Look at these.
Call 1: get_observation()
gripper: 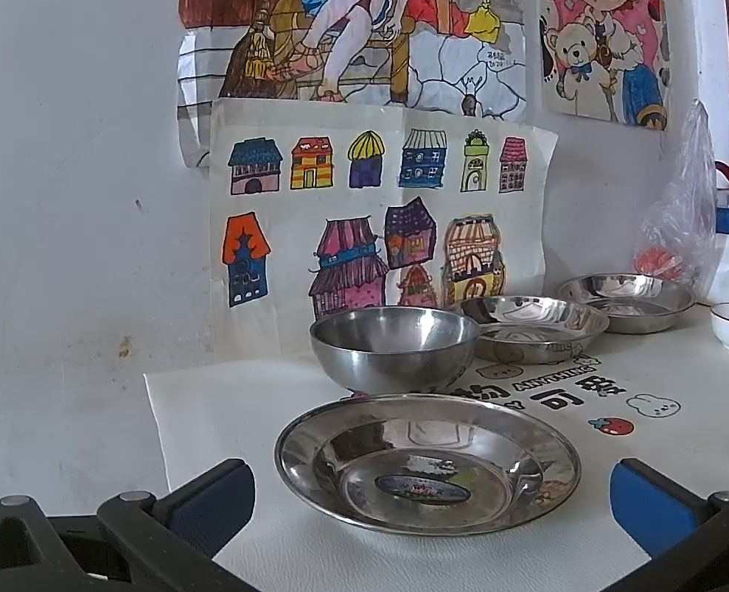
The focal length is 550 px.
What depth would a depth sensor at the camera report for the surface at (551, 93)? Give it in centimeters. about 59.7 centimetres
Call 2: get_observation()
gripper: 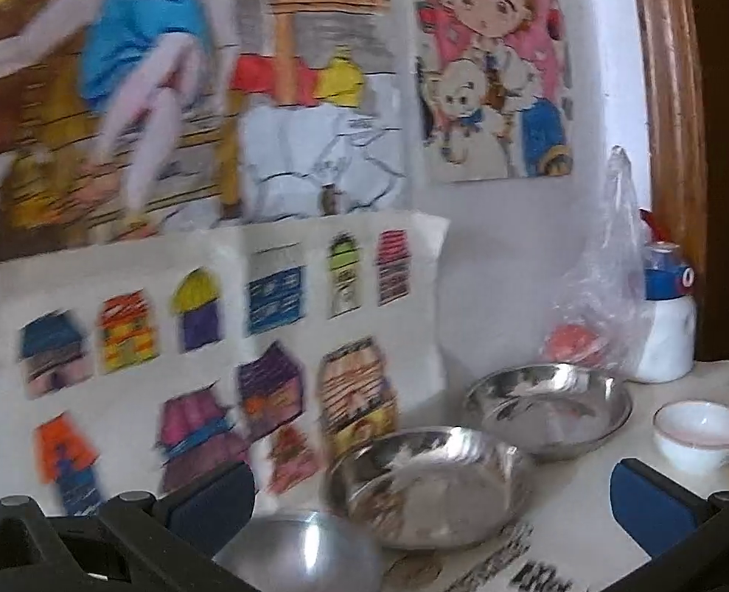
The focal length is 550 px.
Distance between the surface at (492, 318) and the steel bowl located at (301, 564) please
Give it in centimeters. about 34.5 centimetres
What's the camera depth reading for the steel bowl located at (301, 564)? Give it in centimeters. about 31.8 centimetres
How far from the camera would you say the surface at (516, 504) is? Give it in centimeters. about 39.0 centimetres
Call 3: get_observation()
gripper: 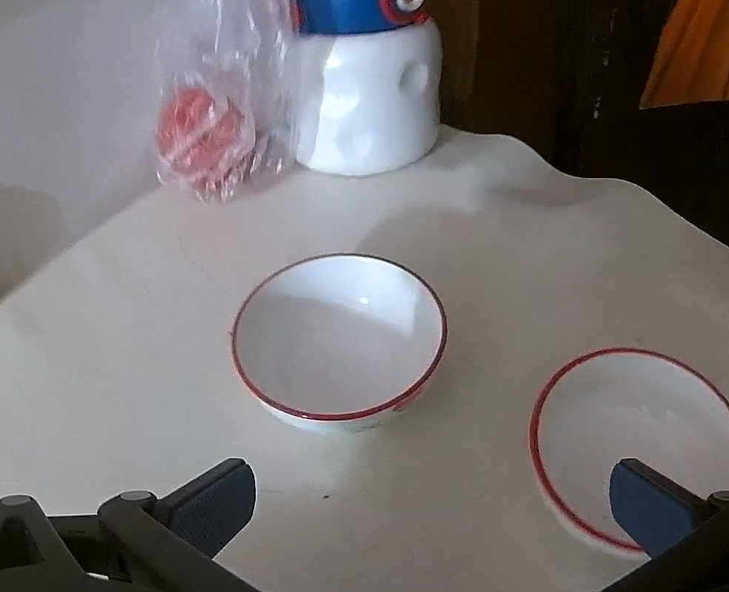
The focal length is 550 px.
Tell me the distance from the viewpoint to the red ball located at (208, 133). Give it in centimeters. about 32.2 centimetres
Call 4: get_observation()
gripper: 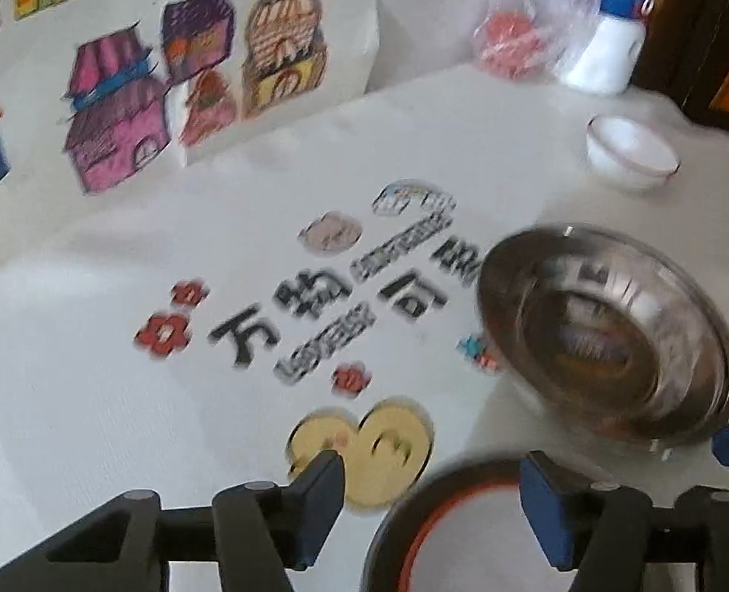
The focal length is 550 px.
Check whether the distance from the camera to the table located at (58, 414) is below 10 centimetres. no
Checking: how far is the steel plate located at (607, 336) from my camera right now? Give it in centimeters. about 31.2 centimetres
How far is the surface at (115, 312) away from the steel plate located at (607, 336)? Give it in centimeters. about 29.6 centimetres
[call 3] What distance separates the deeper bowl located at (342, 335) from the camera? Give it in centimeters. about 26.1 centimetres
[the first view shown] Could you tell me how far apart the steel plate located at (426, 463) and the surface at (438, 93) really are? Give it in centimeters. about 38.7 centimetres
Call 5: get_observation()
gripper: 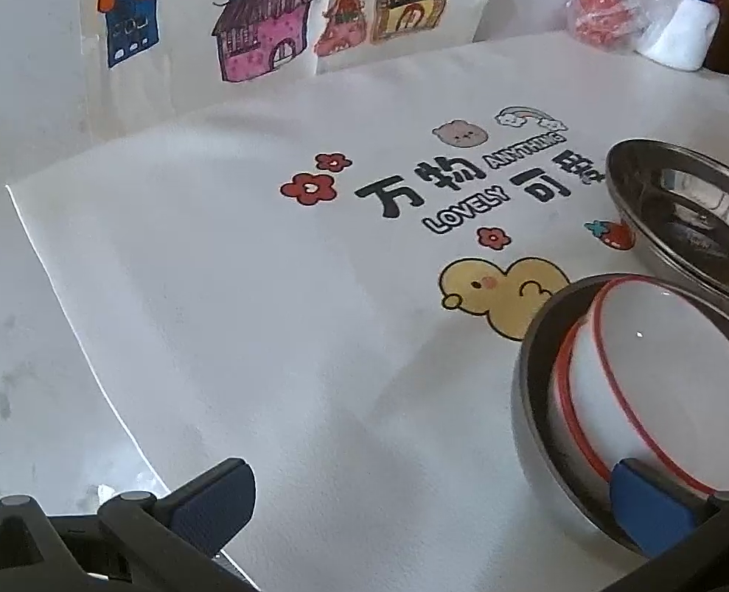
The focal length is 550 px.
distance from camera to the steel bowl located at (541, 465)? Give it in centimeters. about 15.0 centimetres
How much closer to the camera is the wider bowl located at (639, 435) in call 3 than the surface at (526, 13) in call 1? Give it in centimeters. 34.8 centimetres
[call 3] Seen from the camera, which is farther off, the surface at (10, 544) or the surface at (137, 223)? the surface at (137, 223)
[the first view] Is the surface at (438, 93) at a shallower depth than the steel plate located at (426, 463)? no
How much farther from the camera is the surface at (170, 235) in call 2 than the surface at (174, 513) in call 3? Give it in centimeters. 25.9 centimetres
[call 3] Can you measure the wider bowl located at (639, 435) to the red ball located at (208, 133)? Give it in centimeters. about 29.1 centimetres
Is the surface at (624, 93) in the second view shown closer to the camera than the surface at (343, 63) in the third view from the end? no
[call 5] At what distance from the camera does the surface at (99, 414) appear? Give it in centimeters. about 47.7 centimetres
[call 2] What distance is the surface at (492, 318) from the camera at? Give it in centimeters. about 57.5 centimetres
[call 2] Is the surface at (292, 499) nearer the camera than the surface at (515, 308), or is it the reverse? the surface at (292, 499)
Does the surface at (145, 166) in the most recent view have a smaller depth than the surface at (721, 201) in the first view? yes
